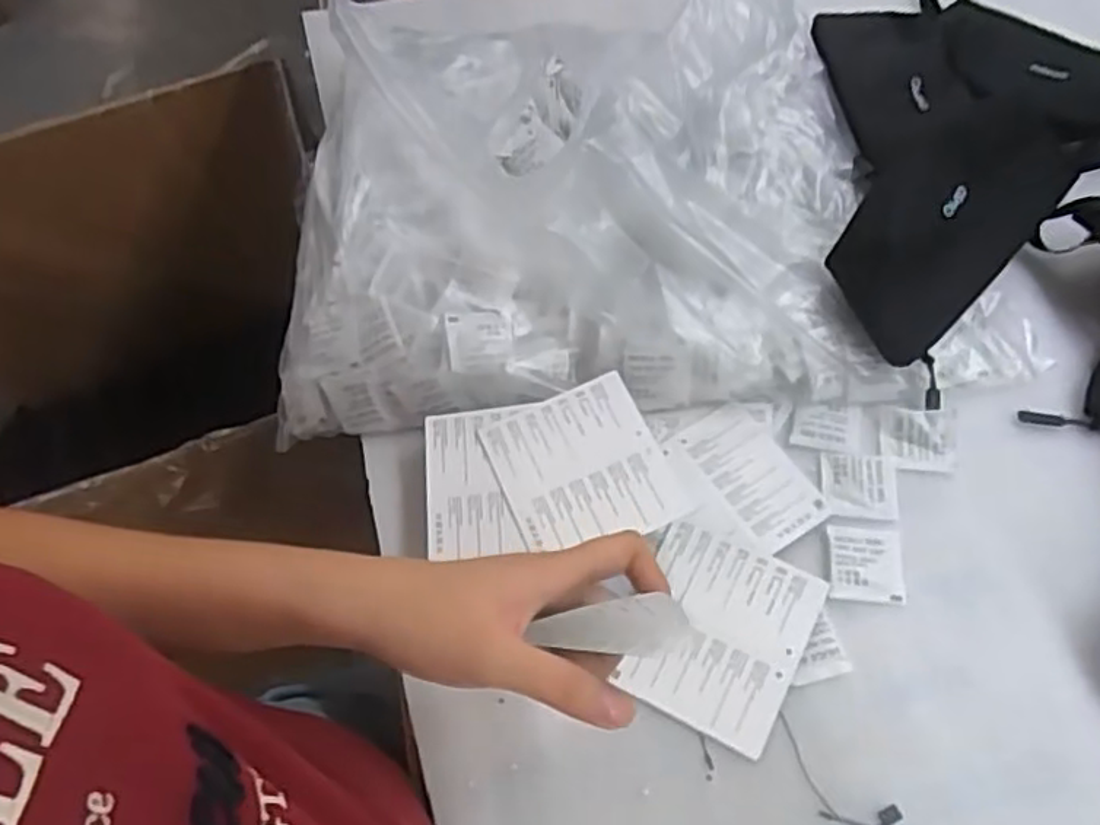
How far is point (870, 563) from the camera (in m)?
0.47
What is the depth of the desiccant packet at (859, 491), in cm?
49.2
